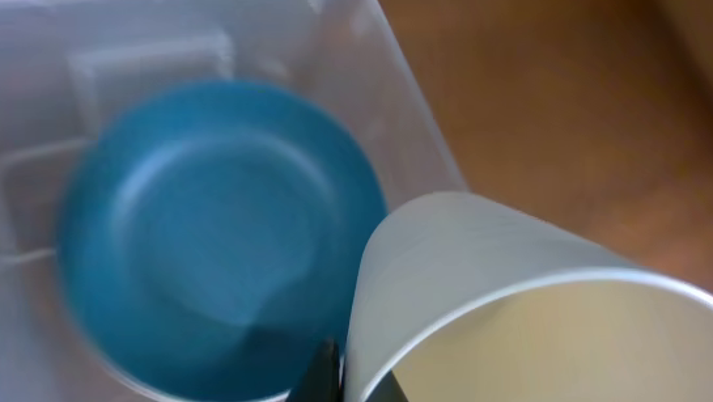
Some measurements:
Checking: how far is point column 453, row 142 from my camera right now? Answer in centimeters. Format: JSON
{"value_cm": 44.4}
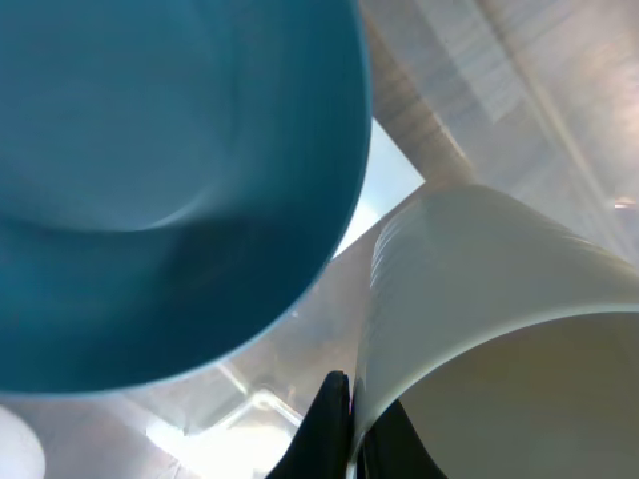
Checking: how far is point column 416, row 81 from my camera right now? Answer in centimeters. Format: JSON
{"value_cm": 19.5}
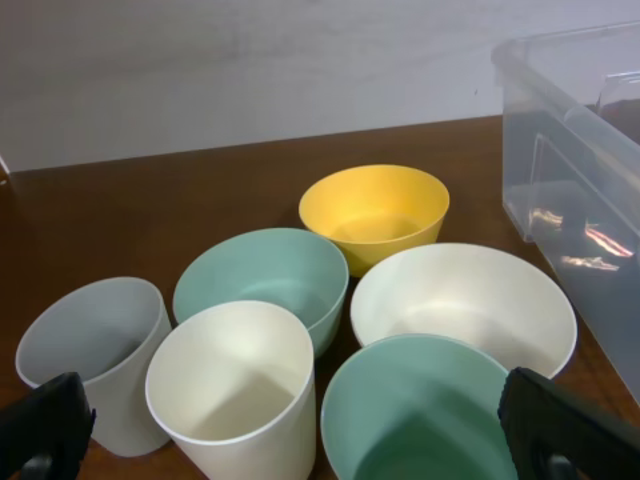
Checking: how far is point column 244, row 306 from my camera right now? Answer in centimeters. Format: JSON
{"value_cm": 21.8}
